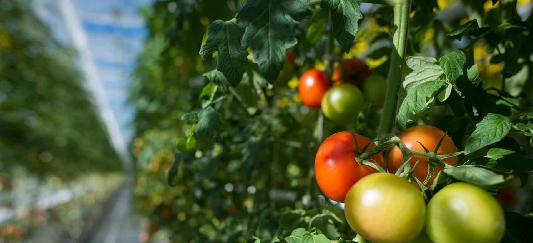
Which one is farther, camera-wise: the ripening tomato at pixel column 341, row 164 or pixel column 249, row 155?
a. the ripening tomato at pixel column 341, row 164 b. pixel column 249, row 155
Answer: b.
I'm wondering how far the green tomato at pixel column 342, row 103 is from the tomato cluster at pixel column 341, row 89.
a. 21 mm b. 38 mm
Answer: a.
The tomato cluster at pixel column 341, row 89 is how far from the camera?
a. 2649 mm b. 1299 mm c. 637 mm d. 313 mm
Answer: c.
